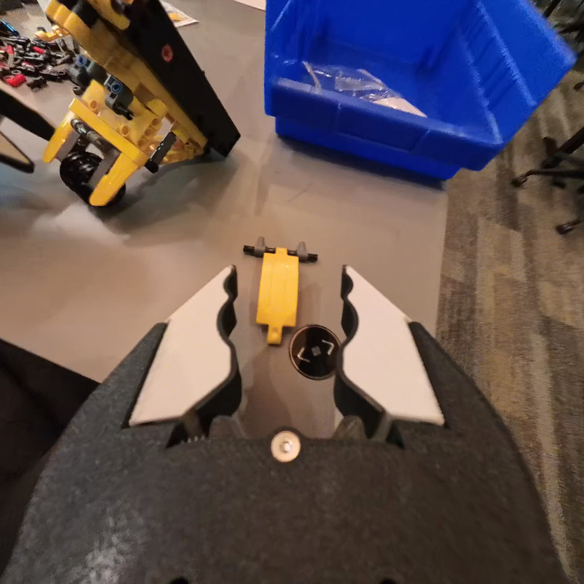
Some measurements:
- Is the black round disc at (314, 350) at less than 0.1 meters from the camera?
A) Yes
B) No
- B
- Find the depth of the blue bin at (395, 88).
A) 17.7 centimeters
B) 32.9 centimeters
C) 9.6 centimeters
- B
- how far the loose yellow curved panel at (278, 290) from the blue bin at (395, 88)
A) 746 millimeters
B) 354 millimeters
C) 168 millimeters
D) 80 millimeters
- B
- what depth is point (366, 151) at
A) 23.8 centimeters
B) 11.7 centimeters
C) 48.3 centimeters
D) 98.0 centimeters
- A
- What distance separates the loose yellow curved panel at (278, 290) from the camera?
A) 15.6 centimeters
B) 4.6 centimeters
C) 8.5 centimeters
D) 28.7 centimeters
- A
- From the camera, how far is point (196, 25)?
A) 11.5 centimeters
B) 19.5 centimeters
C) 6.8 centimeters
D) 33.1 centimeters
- D
